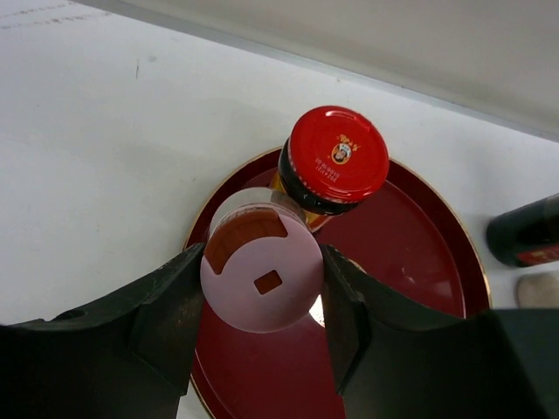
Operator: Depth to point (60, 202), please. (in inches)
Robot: 11.5 inches
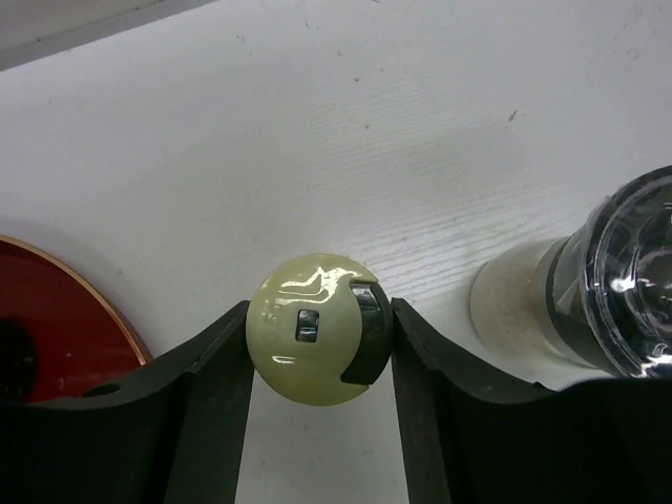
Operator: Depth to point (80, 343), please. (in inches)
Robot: 9.4 inches
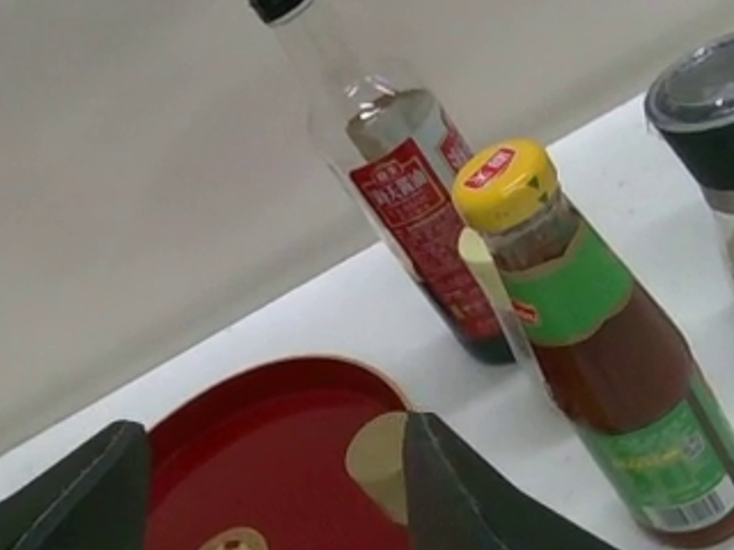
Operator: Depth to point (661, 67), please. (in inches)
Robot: 26.2 inches
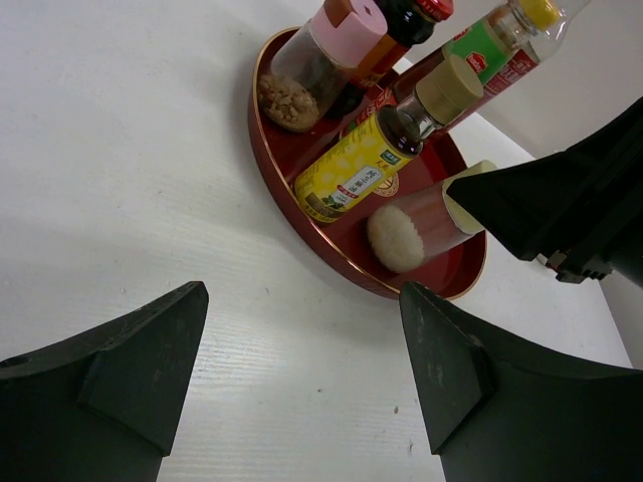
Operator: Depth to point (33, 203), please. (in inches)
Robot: 7.8 inches
